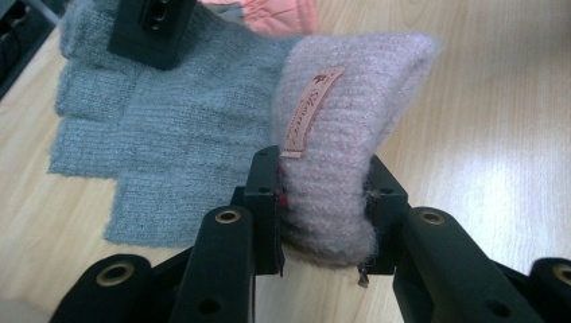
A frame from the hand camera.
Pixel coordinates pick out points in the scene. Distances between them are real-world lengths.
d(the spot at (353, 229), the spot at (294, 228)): 1.7cm
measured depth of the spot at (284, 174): 8.6cm
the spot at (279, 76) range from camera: 12.2cm
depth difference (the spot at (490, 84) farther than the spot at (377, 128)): 14.7cm
